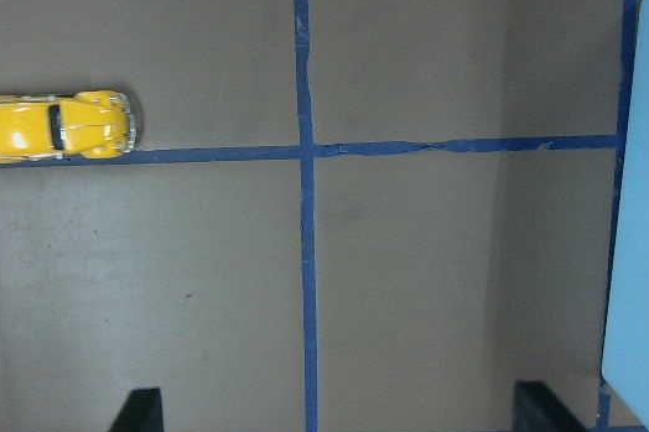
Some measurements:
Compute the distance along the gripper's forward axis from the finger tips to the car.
Approx. 24.7 cm.
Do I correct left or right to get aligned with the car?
Left.
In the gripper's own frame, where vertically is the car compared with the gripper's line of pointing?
7.9 cm up.
